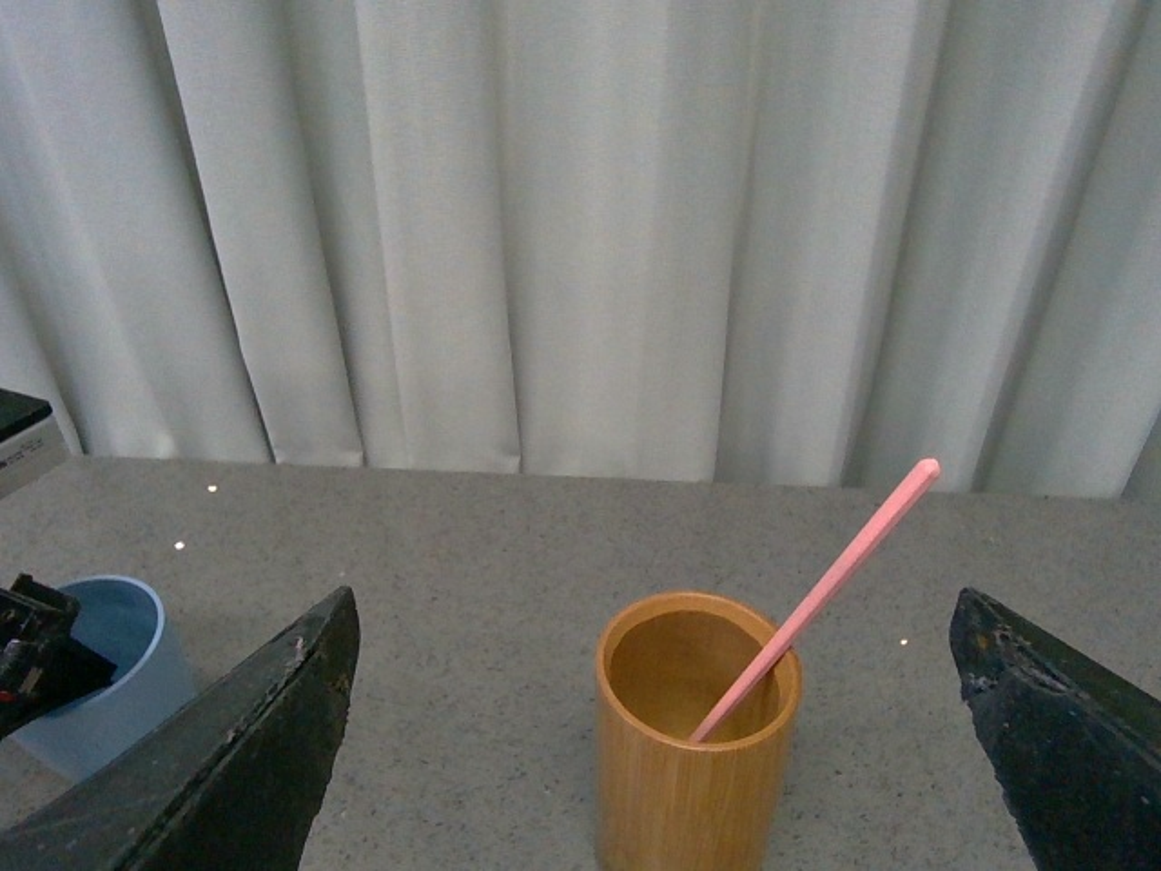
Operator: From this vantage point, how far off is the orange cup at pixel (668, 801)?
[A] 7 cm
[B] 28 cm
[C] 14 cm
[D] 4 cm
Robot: [B]
